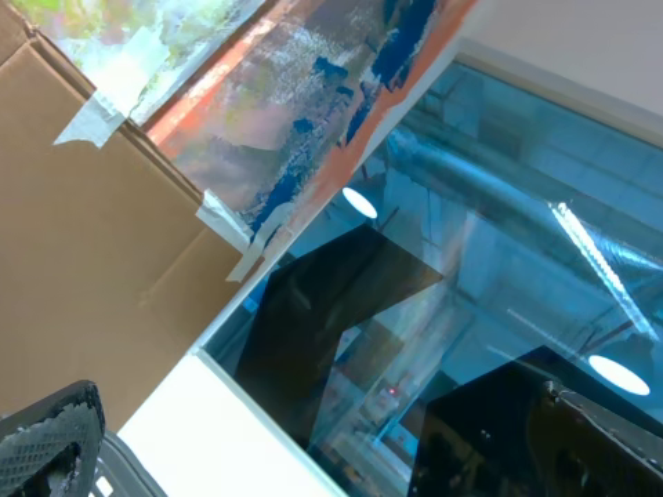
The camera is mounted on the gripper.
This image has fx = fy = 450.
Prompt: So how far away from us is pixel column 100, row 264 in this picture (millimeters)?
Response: approx. 605 mm

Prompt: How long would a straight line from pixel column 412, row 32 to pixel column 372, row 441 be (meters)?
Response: approx. 0.783 m

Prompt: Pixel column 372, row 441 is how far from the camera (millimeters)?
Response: approx. 819 mm

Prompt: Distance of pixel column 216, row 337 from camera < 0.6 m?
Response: no

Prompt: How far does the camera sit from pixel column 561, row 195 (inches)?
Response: approx. 97.4 in

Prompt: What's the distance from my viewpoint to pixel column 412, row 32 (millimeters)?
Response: approx. 885 mm

